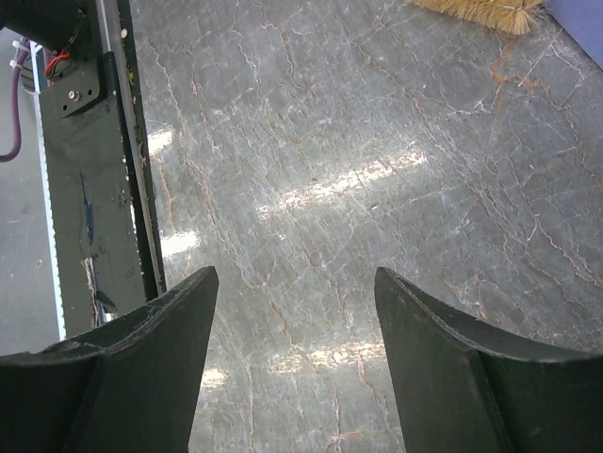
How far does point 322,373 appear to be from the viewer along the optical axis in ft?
0.877

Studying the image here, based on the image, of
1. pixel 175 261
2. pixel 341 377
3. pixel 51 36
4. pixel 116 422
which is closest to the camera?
pixel 116 422

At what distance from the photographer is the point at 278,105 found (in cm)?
29.9

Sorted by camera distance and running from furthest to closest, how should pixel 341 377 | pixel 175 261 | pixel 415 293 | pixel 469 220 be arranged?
pixel 175 261 > pixel 341 377 > pixel 469 220 > pixel 415 293

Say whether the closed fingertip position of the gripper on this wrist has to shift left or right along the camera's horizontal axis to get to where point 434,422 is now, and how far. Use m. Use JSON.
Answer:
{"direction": "right", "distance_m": 0.034}

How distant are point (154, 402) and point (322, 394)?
204mm

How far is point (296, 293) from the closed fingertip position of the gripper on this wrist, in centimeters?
13.5

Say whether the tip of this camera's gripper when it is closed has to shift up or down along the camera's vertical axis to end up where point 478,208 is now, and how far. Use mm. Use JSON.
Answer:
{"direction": "up", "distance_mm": 33}

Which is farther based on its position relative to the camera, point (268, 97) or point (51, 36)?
point (51, 36)

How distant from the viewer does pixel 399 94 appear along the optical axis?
25.9cm

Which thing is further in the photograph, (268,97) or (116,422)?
(268,97)

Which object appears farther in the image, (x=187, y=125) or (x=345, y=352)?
(x=187, y=125)

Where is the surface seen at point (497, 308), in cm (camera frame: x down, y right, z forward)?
(5.0, 12.2, 22.5)

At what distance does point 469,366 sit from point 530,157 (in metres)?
0.202

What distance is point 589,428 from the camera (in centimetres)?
4.6

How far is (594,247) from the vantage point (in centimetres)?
20.7

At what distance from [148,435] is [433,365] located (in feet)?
0.222

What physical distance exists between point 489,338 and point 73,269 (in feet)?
1.339

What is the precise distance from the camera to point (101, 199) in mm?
372

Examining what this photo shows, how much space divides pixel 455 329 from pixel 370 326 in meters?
0.177

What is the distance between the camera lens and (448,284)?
237 mm

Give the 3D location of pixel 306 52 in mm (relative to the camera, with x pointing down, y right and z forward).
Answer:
(-139, 6, 292)

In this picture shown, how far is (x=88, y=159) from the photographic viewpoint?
0.384 metres

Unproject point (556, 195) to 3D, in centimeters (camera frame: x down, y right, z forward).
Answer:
(-1.9, 15.2, 21.7)

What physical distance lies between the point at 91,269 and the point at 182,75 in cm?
21.1

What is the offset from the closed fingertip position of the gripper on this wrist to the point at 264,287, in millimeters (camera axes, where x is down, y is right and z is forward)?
(27, -26, 143)

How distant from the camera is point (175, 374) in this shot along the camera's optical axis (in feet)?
0.328
